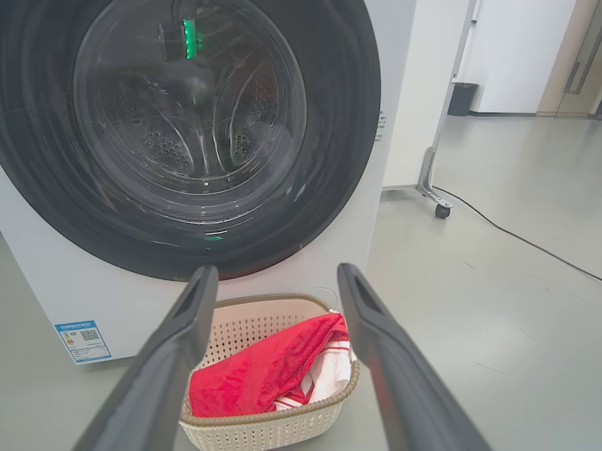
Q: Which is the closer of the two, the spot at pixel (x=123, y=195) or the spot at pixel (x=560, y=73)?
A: spot at pixel (x=123, y=195)
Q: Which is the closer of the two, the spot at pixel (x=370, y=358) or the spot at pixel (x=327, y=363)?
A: spot at pixel (x=370, y=358)
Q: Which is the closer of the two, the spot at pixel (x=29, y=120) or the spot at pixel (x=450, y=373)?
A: spot at pixel (x=29, y=120)
